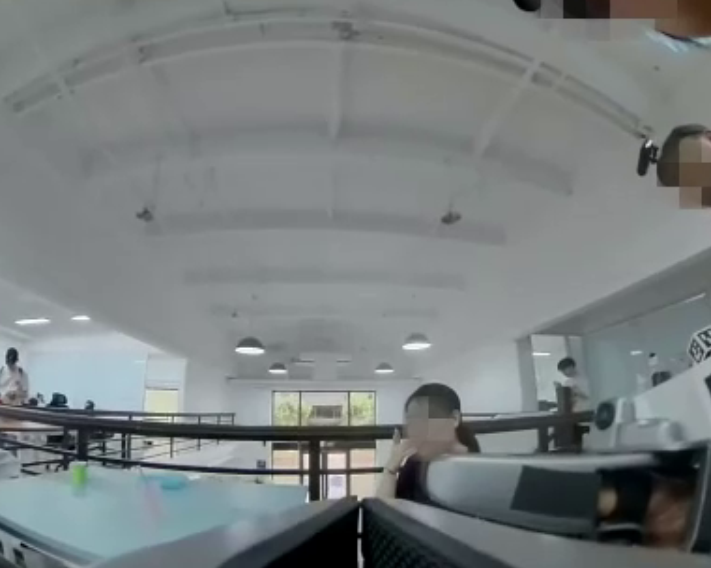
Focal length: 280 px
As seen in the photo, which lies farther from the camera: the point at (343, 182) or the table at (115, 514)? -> the point at (343, 182)
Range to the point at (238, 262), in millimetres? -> roughly 5159 mm
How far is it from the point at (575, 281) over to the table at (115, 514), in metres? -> roughly 4.720 m
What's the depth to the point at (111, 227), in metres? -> roughly 3.372 m
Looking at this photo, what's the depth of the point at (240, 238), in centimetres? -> roughly 454.8 cm
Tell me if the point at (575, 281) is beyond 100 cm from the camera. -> yes
